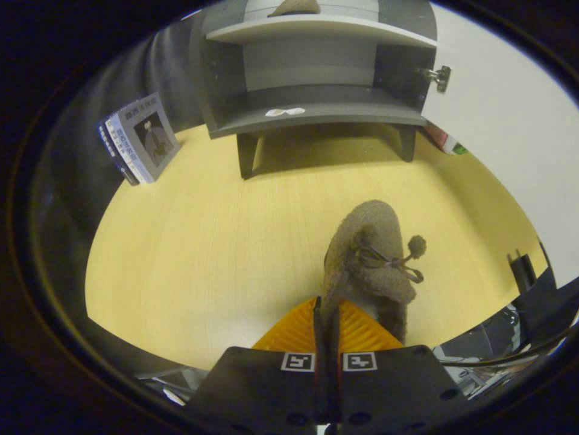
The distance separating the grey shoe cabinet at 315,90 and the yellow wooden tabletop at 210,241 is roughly 37.1 cm.
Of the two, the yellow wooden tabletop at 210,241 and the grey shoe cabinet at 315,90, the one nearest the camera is the yellow wooden tabletop.
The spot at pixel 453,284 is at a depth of 17.5 cm.
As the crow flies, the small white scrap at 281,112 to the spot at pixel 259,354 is 29.2 cm.
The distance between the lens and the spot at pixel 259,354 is 6.7 cm.
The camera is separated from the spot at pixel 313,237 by 25.4 cm.
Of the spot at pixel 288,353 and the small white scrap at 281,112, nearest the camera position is the spot at pixel 288,353.
